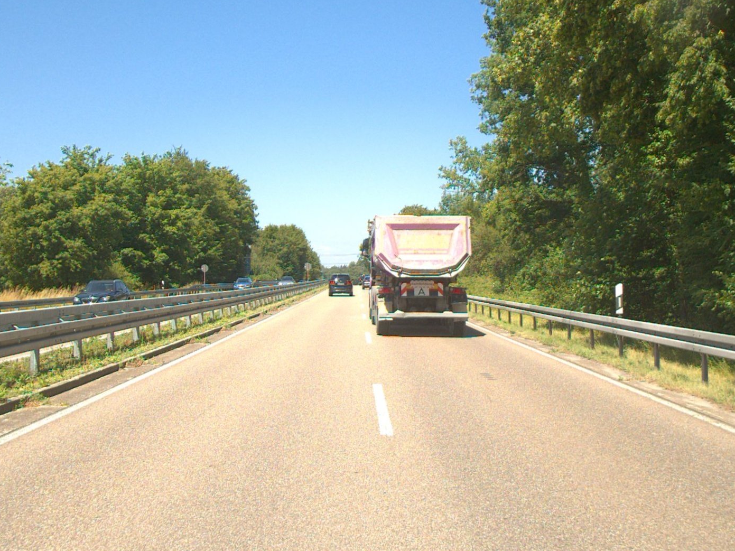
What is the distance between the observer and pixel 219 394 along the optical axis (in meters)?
11.4

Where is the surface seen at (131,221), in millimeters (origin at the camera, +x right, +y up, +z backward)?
(-19559, 4284, -70218)

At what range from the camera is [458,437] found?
839cm

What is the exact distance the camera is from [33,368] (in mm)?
13346

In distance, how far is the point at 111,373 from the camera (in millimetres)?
13479

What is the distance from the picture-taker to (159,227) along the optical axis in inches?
3082

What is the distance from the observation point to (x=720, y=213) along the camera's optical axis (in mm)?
16387

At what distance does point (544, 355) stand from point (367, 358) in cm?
375

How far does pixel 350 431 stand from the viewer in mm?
8710

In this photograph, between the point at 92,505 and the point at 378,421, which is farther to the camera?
the point at 378,421

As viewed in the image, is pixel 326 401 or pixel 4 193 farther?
pixel 4 193

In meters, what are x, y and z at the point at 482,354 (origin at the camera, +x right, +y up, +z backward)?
(2.36, -1.55, -17.66)

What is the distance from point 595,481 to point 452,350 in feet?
39.2

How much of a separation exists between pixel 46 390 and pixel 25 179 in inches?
1911

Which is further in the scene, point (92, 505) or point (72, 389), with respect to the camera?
point (72, 389)

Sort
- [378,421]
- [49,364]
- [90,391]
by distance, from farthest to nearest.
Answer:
[49,364] → [90,391] → [378,421]

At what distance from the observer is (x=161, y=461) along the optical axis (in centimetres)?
716

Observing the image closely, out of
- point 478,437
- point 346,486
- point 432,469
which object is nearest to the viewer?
point 346,486

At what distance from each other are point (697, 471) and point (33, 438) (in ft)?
19.7

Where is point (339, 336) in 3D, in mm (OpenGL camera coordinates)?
(-746, -1556, -22710)

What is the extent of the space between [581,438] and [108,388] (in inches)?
270

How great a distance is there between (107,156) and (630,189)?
180 feet

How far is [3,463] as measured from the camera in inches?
277
